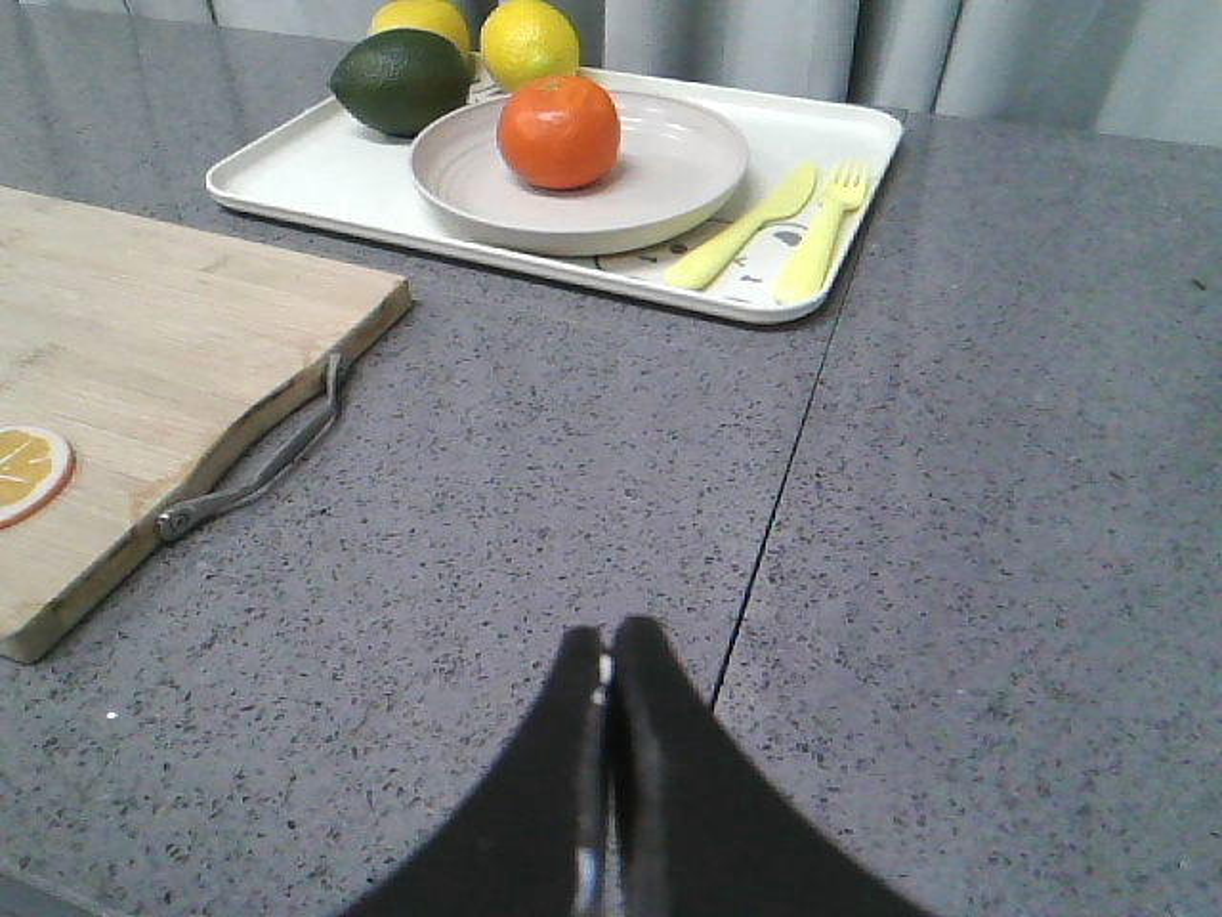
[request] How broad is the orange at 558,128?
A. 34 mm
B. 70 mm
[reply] B. 70 mm
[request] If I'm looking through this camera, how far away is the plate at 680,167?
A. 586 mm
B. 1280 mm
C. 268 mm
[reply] A. 586 mm
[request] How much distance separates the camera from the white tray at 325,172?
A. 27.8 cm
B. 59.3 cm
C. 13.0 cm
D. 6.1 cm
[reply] B. 59.3 cm
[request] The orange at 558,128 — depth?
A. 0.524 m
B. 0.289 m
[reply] A. 0.524 m
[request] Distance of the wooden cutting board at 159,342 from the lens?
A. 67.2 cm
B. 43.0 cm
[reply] B. 43.0 cm
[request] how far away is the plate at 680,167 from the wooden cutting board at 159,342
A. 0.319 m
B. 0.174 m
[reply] A. 0.319 m
